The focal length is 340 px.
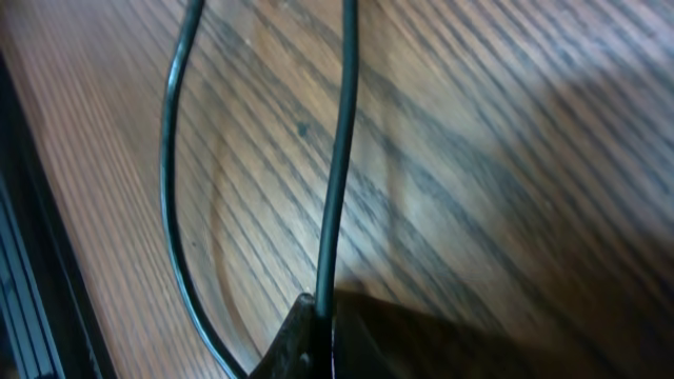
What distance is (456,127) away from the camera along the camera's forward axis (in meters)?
0.08

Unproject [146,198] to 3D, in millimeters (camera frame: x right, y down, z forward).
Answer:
(-83, 5, 150)

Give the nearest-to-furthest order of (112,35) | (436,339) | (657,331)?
(657,331), (436,339), (112,35)

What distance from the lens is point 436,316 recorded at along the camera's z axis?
0.08 metres

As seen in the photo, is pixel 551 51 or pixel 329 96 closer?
pixel 551 51

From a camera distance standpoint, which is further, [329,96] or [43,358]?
[43,358]

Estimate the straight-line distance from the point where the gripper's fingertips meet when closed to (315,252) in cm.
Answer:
1.8

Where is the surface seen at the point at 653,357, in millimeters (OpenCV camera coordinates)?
(59, 31, 63)

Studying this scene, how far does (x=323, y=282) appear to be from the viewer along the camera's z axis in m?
0.08

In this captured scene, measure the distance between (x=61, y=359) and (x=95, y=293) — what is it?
0.03m

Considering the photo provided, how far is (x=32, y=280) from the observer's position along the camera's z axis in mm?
178

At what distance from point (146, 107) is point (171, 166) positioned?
3.6 cm

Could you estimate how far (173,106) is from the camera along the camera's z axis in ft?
0.42

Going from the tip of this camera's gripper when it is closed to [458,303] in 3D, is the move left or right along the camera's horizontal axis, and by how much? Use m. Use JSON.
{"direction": "right", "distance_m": 0.030}

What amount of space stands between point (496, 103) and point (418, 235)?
35 millimetres

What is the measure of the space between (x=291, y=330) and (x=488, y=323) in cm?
4.5

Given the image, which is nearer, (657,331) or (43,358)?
(657,331)

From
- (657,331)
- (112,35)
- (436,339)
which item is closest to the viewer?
(657,331)

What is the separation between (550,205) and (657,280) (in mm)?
21

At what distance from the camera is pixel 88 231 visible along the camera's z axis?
182 millimetres

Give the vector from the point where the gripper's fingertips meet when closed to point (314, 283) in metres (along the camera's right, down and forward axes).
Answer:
(-0.006, -0.006, 0.009)

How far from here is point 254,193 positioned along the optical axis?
0.377 feet

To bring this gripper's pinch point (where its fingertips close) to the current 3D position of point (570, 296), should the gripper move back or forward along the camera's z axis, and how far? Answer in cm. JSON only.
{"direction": "back", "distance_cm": 2.5}

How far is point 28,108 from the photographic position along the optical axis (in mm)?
217

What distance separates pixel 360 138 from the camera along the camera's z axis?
0.09 m

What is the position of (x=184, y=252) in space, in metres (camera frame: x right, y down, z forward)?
(-0.060, 0.026, 0.137)

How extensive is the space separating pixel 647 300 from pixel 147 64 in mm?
176
